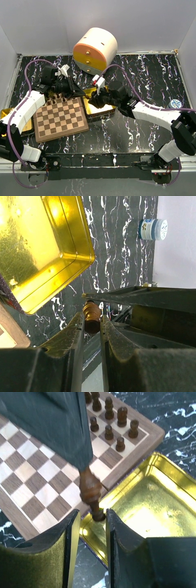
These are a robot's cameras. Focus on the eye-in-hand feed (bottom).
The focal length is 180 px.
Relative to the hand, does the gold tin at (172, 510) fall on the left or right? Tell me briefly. Hmm, right.
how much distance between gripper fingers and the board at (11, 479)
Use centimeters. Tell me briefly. Roughly 21.6 cm.
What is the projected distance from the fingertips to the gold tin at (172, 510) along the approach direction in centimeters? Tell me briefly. About 7.4 cm, forward only.
